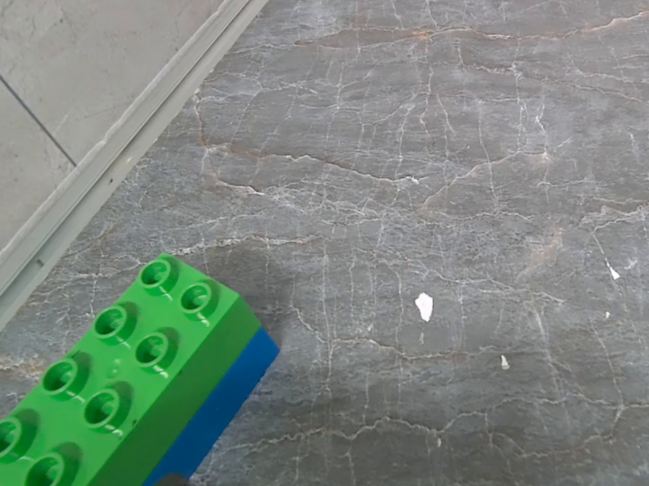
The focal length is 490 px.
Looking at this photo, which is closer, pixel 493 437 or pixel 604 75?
pixel 493 437

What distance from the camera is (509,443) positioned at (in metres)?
0.141

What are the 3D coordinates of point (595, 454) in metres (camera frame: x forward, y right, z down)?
(0.132, 0.081, 0.060)

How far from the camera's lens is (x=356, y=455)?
0.152m

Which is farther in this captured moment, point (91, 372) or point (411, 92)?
point (411, 92)

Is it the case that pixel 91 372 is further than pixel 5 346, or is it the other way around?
pixel 5 346

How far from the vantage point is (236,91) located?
0.270 metres

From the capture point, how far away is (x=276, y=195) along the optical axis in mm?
220

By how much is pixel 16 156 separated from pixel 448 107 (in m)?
0.227

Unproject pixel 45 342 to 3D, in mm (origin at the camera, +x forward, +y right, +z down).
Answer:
(207, -98, 34)

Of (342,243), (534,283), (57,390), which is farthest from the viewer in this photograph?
(342,243)

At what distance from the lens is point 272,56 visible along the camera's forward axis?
282 mm

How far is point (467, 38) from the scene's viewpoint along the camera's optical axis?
0.255m

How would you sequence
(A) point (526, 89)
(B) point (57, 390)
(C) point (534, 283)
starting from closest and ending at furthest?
(B) point (57, 390) < (C) point (534, 283) < (A) point (526, 89)

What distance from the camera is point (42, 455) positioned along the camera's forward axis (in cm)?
13.2

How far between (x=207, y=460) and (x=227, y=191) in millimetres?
107

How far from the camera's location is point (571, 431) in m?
0.138

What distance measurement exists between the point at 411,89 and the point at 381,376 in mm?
141

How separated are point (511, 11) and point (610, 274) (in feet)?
0.553

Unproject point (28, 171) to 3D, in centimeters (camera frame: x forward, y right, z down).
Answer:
(30.3, -15.2, -3.6)

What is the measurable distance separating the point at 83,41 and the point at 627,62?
0.303 m

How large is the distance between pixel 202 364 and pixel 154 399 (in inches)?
0.57

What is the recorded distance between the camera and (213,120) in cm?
26.0
